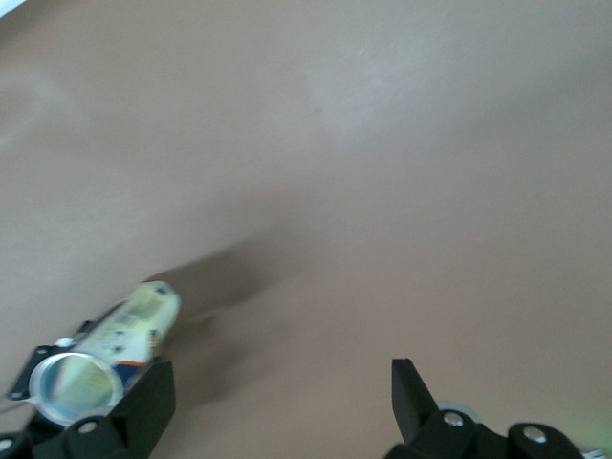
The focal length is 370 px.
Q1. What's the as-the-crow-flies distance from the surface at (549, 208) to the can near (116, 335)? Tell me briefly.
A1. Around 0.584 metres, point to point.

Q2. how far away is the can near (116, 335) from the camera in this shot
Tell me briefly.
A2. It's roughly 0.373 metres from the lens.

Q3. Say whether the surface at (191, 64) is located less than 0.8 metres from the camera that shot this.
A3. yep

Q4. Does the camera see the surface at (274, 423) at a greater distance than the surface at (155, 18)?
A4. yep

